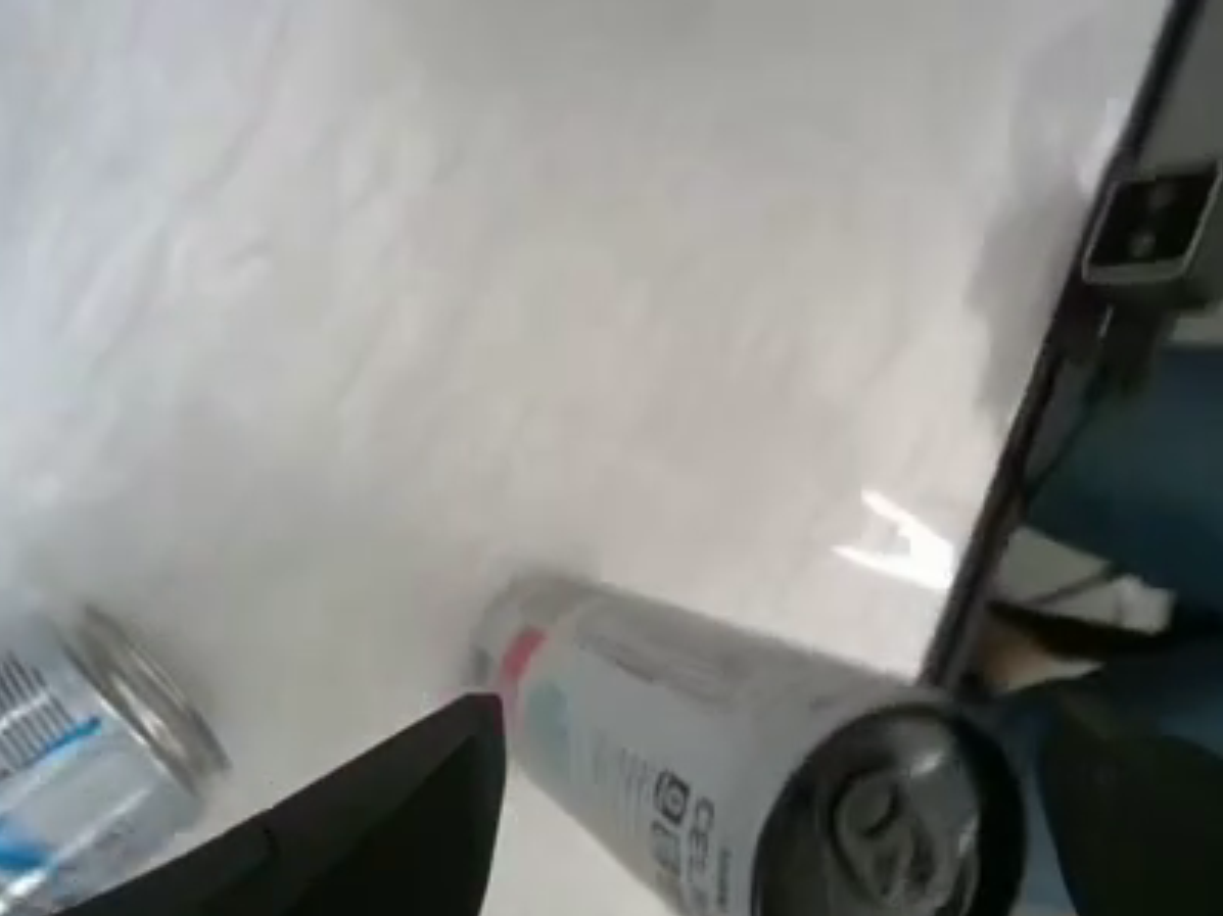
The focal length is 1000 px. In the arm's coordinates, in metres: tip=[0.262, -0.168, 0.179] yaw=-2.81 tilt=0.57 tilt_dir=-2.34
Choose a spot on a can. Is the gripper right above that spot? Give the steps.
Can: at (773, 736)
Where the gripper would land: (381, 572)
Offset right in the picture ≈ 0.025 m
Offset up in the picture ≈ -0.012 m
Picture right, in the arm's axes = (cos(yaw), sin(yaw)) = (cos(-2.81), sin(-2.81)) = (-0.946, -0.326)
Picture up, in the arm's axes = (-sin(yaw), cos(yaw)) = (0.326, -0.946)
Move = offset right × picture right + offset up × picture up = 0.025 × (-0.946, -0.326) + (-0.012) × (0.326, -0.946) = (-0.028, 0.003) m
New position = tip + move = (0.262, -0.168) + (-0.028, 0.003) = (0.234, -0.165) m
Length of the move = √((-0.028)² + 0.003²) = 0.028 m
Lined up (within 0.02 m)? 0.028 ≥ 0.02, so no
